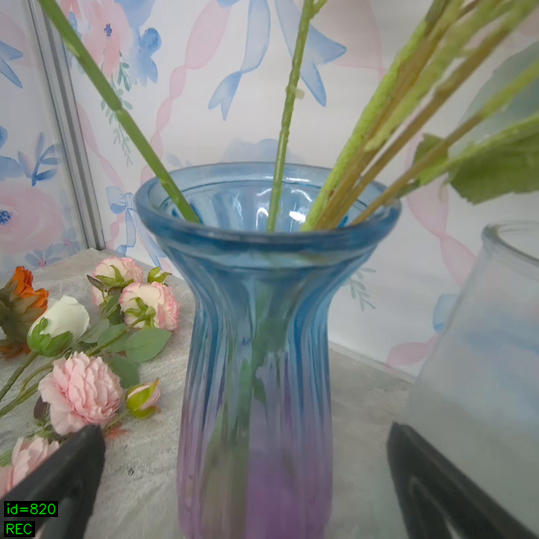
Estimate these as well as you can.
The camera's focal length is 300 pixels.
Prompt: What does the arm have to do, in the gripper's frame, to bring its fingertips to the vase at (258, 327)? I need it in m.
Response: 0.006 m right / 0.014 m up / 0.036 m forward

